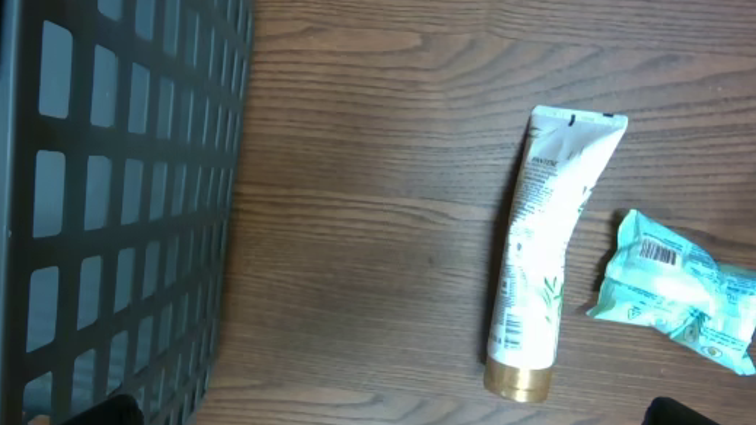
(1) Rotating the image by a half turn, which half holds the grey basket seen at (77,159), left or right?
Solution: right
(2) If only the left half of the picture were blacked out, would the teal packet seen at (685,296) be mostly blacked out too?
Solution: no
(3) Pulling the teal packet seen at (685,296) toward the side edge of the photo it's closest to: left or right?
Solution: right
